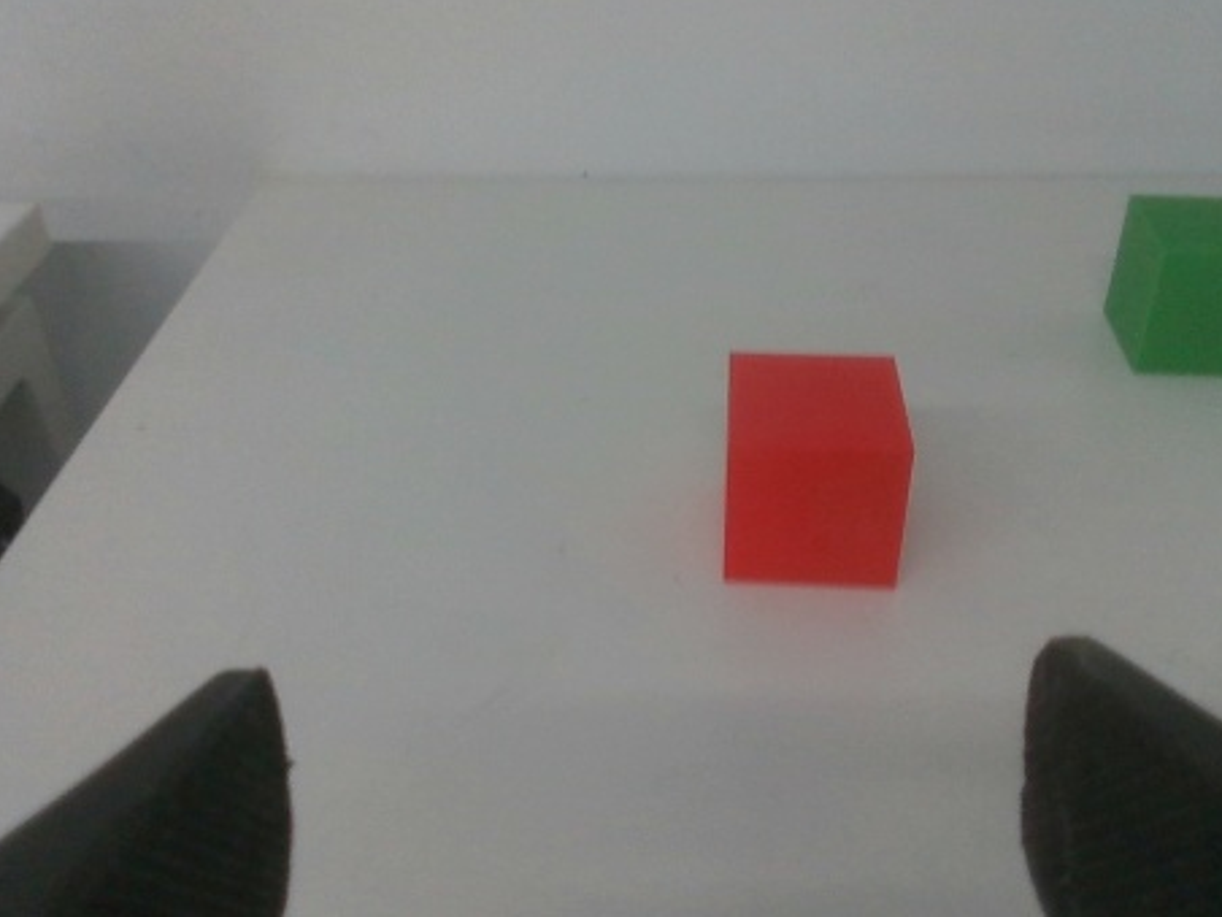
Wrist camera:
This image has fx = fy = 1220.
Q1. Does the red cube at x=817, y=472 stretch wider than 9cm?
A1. No.

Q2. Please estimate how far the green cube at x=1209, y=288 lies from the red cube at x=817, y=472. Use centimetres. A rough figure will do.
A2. 20cm.

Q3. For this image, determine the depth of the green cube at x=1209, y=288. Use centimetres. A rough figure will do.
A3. 45cm.

